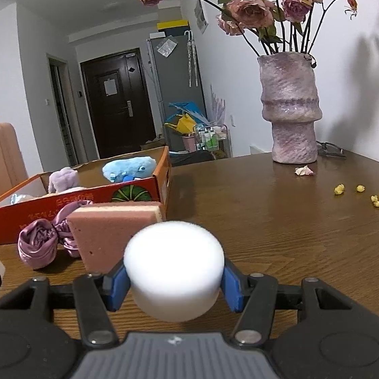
Question: Check whether the round white sponge seen at x=174, y=269 measures more than 3.7 in from side to side.
Answer: no

Question: For this image, determine the depth of the round white sponge seen at x=174, y=269.
Answer: 4.6 in

